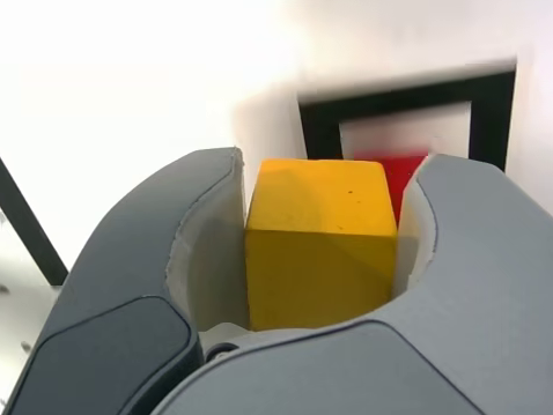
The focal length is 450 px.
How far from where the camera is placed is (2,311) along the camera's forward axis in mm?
324

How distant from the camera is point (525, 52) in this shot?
0.202 metres

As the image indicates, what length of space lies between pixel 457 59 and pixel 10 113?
22.3cm

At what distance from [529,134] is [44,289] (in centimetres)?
31.0

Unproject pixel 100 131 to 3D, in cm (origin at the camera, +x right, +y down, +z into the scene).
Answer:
(-9.4, -4.0, 23.2)

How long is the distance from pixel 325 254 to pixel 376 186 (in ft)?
0.090

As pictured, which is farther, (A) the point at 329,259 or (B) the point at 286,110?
(B) the point at 286,110

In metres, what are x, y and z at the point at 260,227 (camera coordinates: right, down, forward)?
(-0.004, 0.005, 0.117)

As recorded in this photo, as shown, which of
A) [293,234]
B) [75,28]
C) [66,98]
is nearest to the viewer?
[293,234]

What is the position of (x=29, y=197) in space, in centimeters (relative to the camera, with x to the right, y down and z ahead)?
(-14.8, -0.6, 25.9)

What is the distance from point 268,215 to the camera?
0.394ft

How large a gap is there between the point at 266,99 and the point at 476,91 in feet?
0.317

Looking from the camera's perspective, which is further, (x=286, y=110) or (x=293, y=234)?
(x=286, y=110)

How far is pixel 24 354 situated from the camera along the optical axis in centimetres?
35.4

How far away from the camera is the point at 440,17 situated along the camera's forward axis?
19.4 cm

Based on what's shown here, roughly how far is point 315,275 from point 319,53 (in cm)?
12.2

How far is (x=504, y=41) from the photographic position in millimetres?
199

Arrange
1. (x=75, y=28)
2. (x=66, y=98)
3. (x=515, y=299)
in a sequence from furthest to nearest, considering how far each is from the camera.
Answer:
(x=66, y=98), (x=75, y=28), (x=515, y=299)

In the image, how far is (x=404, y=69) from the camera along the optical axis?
0.208 meters

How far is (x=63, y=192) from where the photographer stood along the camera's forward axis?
25.6 cm

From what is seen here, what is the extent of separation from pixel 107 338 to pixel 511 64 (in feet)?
0.676

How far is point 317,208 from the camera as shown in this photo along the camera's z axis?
0.400 feet
